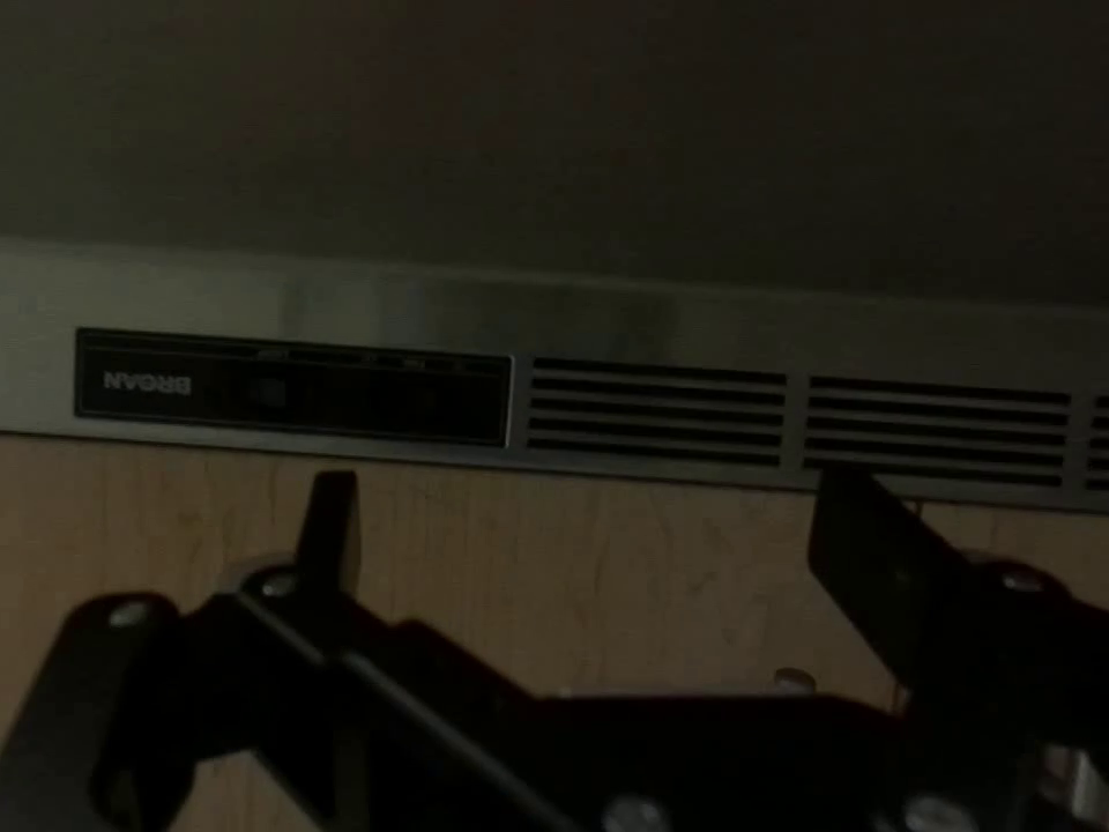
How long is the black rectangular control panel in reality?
about 143 millimetres
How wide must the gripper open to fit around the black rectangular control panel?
about 29 millimetres
